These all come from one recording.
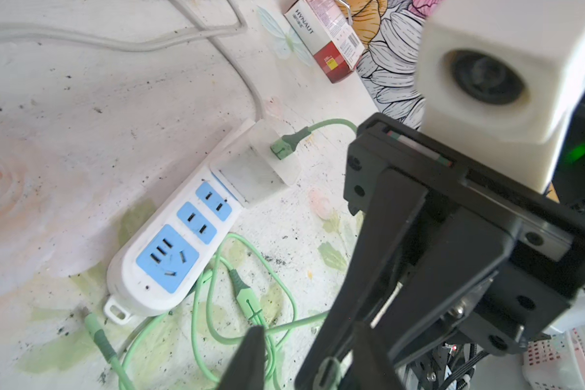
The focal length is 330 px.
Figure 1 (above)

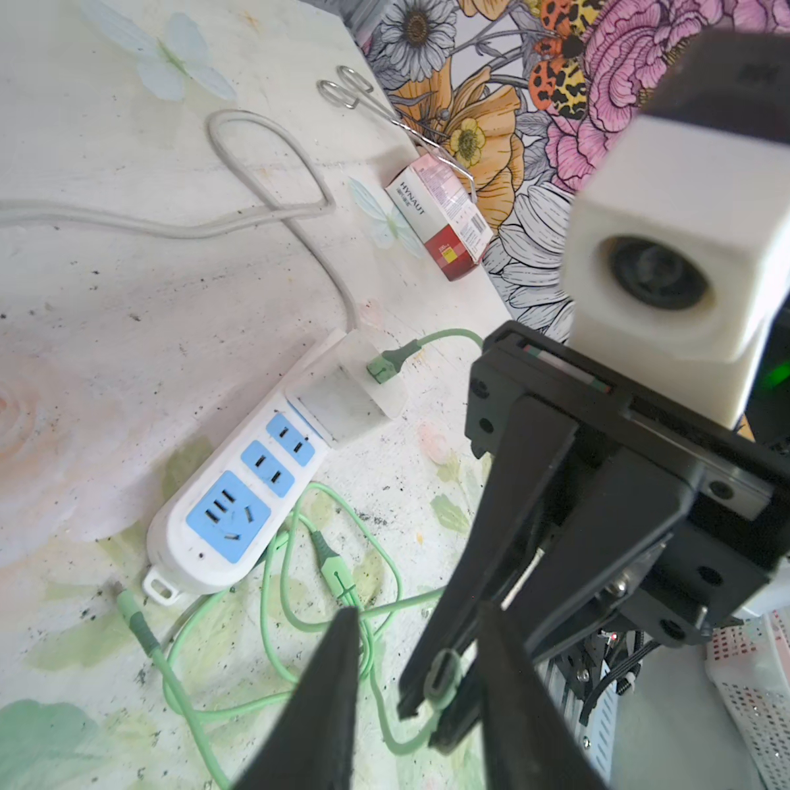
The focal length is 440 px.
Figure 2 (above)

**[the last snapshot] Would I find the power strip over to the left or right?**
left

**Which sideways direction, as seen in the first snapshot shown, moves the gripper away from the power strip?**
right

